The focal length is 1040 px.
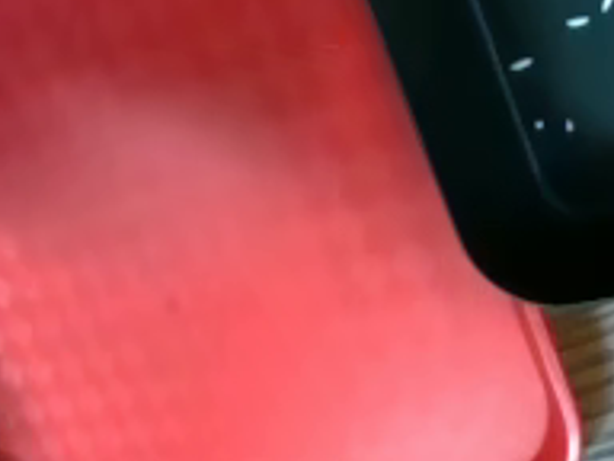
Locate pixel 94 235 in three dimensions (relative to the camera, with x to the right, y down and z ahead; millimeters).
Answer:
(-74, 2, 405)

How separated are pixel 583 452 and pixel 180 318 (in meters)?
0.159

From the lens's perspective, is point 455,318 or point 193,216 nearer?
point 455,318

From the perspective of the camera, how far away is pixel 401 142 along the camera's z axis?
32.3 centimetres

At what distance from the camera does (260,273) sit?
1.222 ft

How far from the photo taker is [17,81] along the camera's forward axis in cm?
39.2

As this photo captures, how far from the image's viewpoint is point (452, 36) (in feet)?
0.934

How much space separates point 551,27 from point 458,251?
8.1cm

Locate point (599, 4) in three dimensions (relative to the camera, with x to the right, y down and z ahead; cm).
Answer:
(7.9, -6.1, 27.1)

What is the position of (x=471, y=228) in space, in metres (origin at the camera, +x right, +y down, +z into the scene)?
(0.046, 0.000, 0.282)

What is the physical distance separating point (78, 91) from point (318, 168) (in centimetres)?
9.4

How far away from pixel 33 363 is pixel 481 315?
0.666 ft

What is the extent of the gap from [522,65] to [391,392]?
0.131m

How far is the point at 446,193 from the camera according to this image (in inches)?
10.89

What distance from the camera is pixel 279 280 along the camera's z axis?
1.212ft

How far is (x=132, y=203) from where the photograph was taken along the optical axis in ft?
1.276

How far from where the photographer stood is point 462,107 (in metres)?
0.284

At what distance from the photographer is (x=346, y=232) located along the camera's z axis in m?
0.347

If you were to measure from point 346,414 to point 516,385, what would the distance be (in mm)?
70
